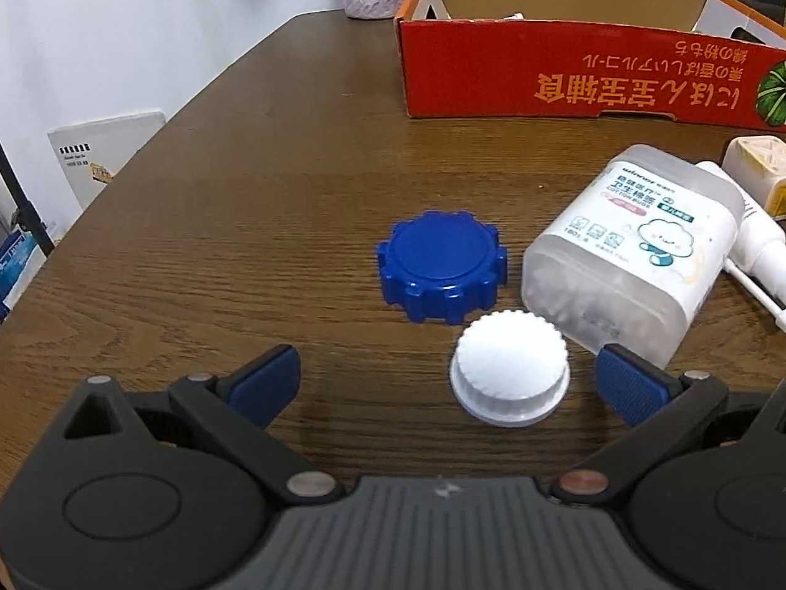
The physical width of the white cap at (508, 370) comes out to 0.04 m.
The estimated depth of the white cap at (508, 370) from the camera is 0.14 m.
